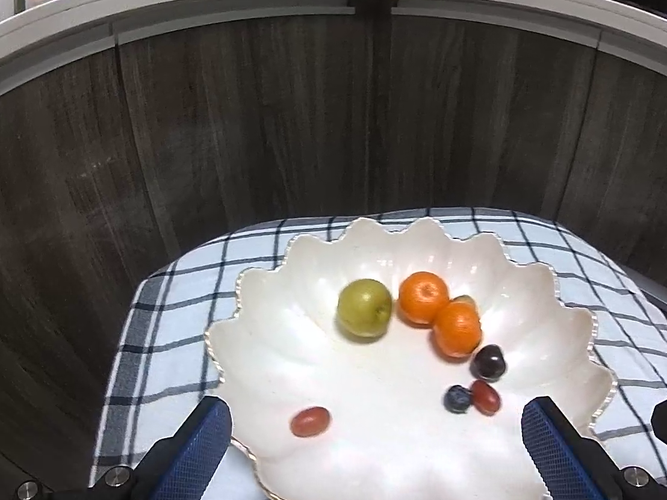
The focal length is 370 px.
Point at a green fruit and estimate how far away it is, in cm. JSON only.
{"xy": [363, 308], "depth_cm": 29.5}
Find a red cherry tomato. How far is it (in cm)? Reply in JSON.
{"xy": [484, 397], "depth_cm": 26.0}
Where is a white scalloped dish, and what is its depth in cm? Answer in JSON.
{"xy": [285, 345], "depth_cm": 29.3}
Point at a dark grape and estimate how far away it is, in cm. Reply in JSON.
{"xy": [487, 363], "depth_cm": 27.8}
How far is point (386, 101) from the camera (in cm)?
61.4
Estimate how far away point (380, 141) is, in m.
0.675
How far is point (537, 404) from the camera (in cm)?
10.0
